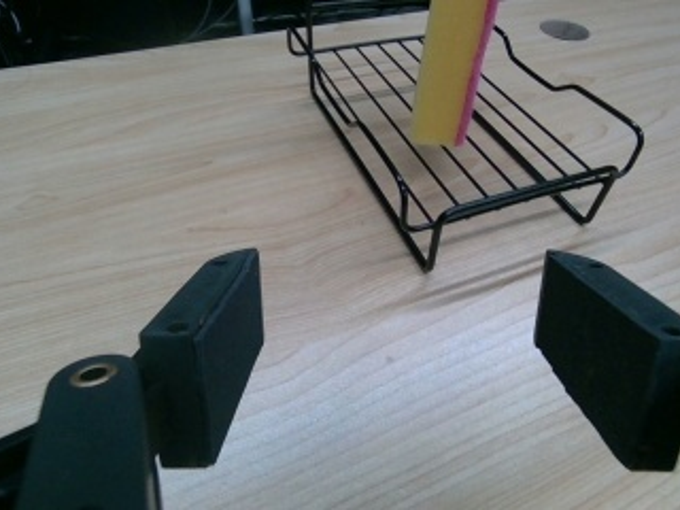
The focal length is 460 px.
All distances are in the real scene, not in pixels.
| Euclidean pixel column 205, row 355–pixel column 173, row 37 | 1576 millimetres |
| sensor-to-pixel column 173, row 37 distance | 1410 millimetres |
| pixel column 245, row 406 distance to camera | 196 millimetres |
| pixel column 205, row 355 depth | 70 millimetres |
| viewer distance to pixel column 613, row 366 | 75 millimetres |
